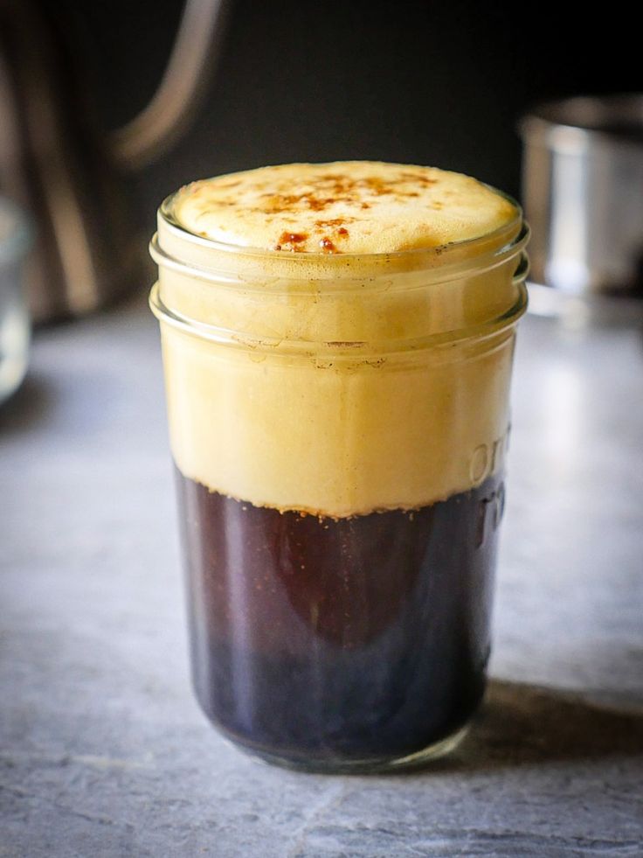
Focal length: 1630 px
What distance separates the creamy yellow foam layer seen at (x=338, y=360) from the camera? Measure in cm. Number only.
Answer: 35.3
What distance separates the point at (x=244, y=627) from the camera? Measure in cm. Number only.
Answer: 39.0
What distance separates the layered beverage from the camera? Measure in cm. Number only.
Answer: 36.1
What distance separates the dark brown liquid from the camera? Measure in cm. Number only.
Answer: 38.0
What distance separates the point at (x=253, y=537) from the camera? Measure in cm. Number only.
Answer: 37.6
